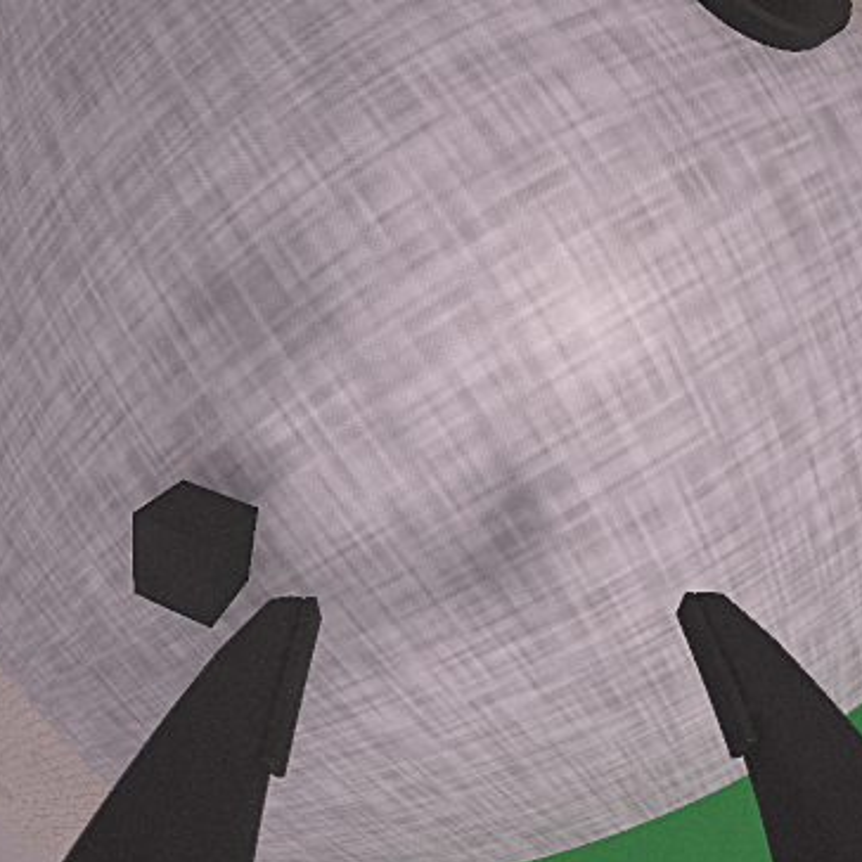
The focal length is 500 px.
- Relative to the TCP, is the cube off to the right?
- no
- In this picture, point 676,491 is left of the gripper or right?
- right
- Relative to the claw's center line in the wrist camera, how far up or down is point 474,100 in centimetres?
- up: 10 centimeters
